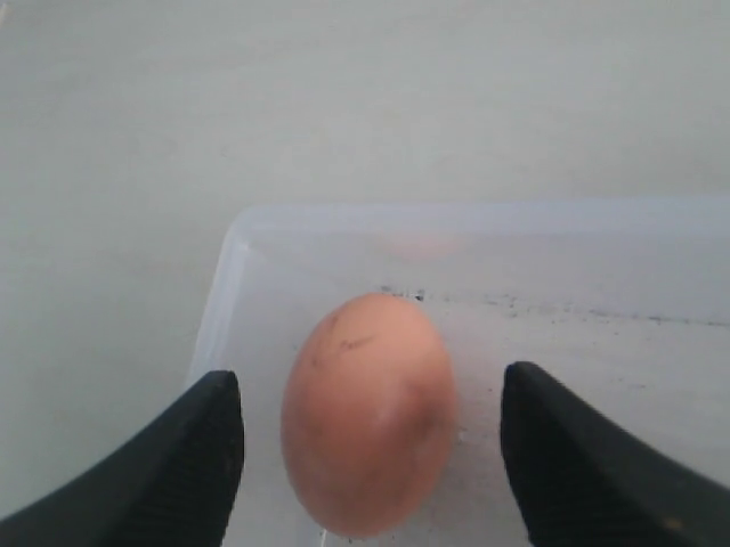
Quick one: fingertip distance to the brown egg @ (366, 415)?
The gap is 0.2 cm.
